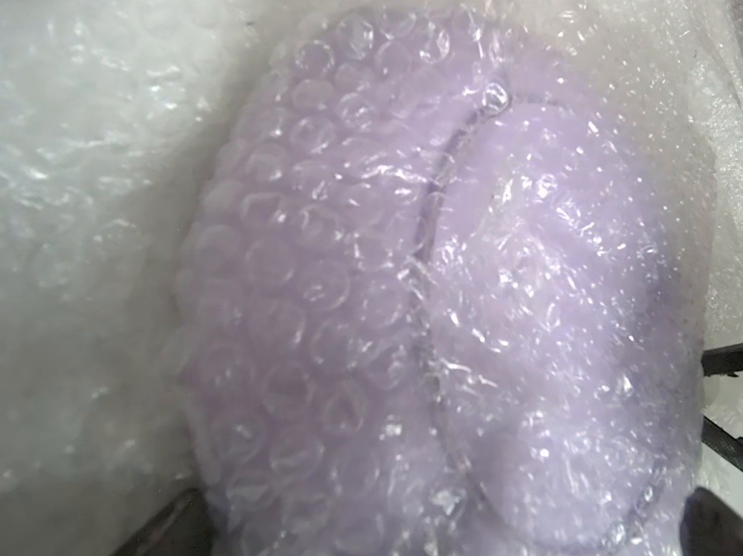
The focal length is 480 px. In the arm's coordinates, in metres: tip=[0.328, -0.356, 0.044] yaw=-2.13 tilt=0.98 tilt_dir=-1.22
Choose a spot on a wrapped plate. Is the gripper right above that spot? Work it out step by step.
Wrapped plate: pixel (426, 301)
Going straight down, the gripper lands at: (441, 509)
Offset right in the image: about -0.006 m
Offset up in the image: about 0.038 m
Image right, in the arm's axes = (cos(yaw), sin(yaw)) = (cos(-2.13), sin(-2.13)) = (-0.531, -0.848)
Image up, in the arm's axes = (-sin(yaw), cos(yaw)) = (0.848, -0.531)
Move = offset right * image right + offset up * image up = -0.006 * (-0.531, -0.848) + 0.038 * (0.848, -0.531) = (0.035, -0.015) m
New position = tip + move = (0.328, -0.356) + (0.035, -0.015) = (0.363, -0.371) m
Length of the move = sqrt(0.035^2 + (-0.015)^2) = 0.038 m
Lined up (within 0.02 m)? 0.038 >= 0.02, so no
